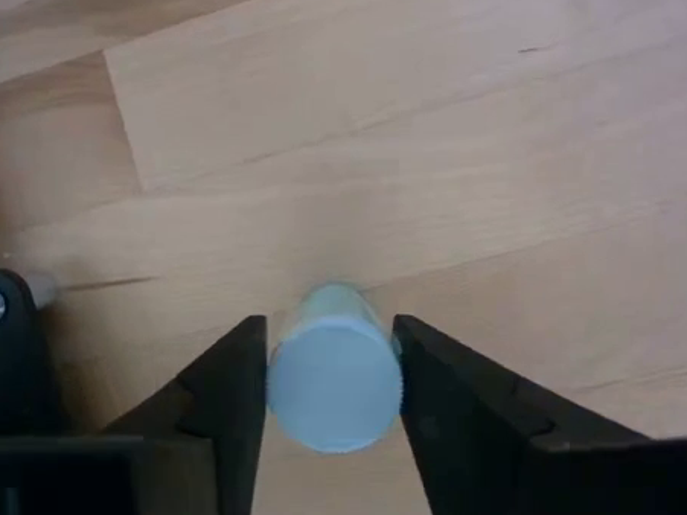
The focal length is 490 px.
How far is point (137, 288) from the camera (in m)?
0.16
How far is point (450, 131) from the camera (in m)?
0.15
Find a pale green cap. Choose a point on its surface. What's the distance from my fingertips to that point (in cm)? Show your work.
Where the fingertips would meet: at (327, 340), depth ≈ 11.0 cm
Pale green cap: at (334, 386), depth ≈ 9.3 cm
Ahead = object depth - fingertip depth = 9.3 - 11.0 = -1.7 cm
Right of the fingertips ≈ 0.0 cm
Down from the fingertips ≈ 0.6 cm
Total distance = √(ahead² + right² + down²) = √((-1.7)² + 0.0² + 0.6²) = 1.8 cm
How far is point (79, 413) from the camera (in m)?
0.17
